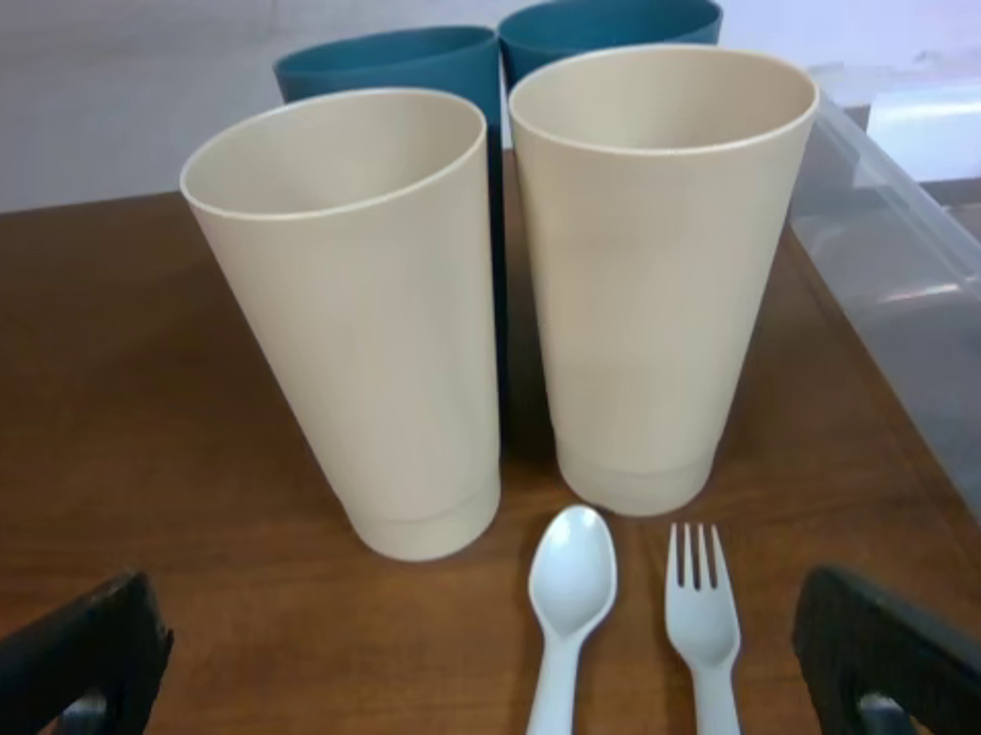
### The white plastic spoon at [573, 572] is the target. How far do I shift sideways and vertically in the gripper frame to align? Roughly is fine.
right 3 cm, down 11 cm

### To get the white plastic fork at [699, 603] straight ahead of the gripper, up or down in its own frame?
down

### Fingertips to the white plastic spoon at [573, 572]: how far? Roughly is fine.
17 cm

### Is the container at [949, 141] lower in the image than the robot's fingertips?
no

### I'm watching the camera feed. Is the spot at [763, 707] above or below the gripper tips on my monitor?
below

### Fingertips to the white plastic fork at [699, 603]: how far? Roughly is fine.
18 cm

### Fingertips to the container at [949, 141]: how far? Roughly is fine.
45 cm

